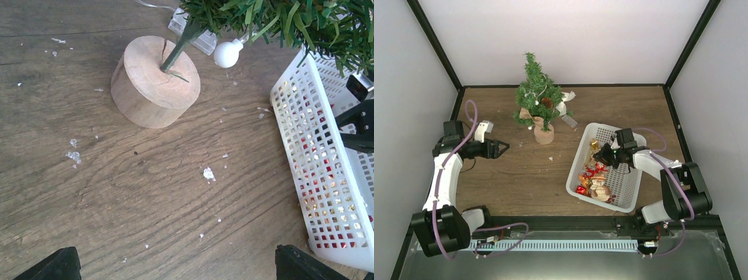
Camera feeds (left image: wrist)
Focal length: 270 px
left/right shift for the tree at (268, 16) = 0.065 meters to the right
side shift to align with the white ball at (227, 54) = 0.031 meters to the right
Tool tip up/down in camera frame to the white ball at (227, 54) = up
